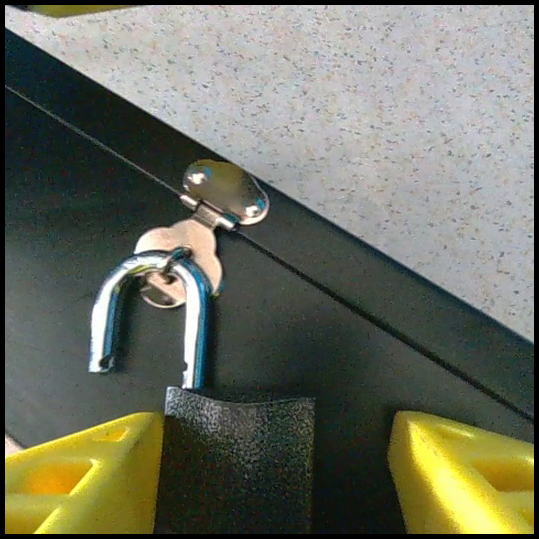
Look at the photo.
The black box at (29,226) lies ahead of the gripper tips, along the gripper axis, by 38 millimeters.
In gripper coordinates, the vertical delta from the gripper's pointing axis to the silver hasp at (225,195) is 43 millimeters up.
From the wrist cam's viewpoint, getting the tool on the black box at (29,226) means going up.
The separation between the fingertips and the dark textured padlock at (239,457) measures 14 millimeters.
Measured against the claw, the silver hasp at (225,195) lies left.
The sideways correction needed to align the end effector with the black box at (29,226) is 65 millimeters to the left.
